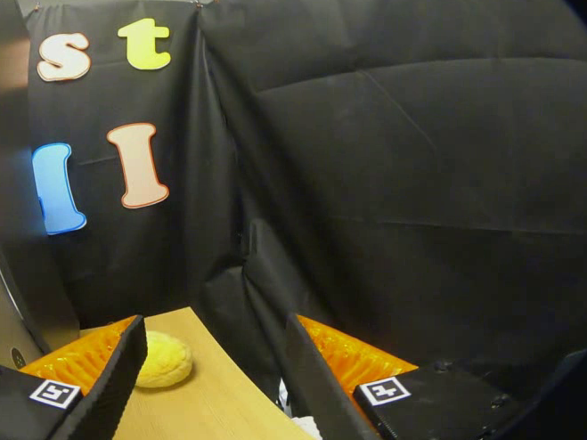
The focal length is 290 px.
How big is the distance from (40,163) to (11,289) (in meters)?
0.564

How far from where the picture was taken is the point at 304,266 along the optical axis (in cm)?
85.8

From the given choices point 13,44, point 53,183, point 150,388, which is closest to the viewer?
point 13,44

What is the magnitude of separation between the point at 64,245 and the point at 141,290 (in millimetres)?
314

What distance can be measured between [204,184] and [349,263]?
1.862ft

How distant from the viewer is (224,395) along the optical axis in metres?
0.459

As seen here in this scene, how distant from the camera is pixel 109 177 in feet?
2.426

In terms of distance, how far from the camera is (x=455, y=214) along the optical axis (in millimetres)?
504

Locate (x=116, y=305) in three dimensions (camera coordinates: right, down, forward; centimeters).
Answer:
(-56.6, 34.1, 77.5)

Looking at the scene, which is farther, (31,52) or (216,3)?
(216,3)

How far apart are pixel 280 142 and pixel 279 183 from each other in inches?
5.34

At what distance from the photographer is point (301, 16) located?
58.4cm

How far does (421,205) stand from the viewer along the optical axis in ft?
1.787

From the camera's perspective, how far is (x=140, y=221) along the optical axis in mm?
820

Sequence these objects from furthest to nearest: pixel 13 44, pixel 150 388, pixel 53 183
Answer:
pixel 53 183 > pixel 150 388 > pixel 13 44

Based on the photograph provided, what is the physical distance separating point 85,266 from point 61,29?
995mm

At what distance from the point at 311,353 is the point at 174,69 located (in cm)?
108.8

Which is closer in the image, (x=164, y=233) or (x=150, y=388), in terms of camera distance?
(x=150, y=388)

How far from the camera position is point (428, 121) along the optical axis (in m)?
0.494

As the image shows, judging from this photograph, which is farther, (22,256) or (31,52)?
(31,52)

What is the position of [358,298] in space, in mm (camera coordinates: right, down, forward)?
(177, 227, 700)

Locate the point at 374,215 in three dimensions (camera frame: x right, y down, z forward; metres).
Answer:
(0.182, -0.010, 0.618)

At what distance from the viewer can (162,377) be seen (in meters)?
0.446
